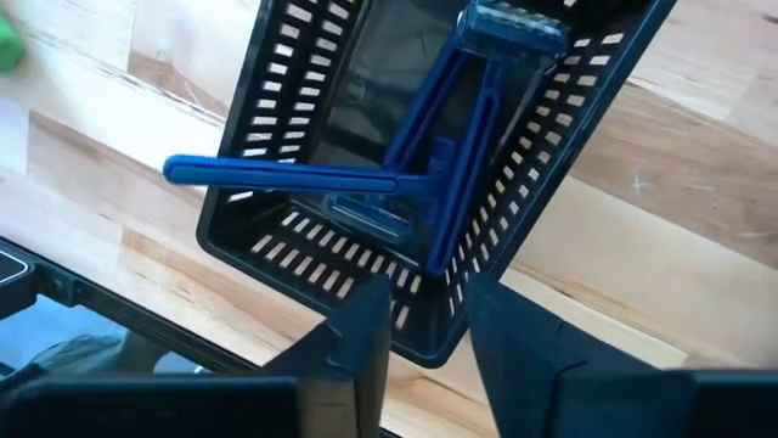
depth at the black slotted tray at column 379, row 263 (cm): 19.0
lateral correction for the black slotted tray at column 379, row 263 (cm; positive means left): +1.9
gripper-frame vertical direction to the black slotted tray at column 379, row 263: down
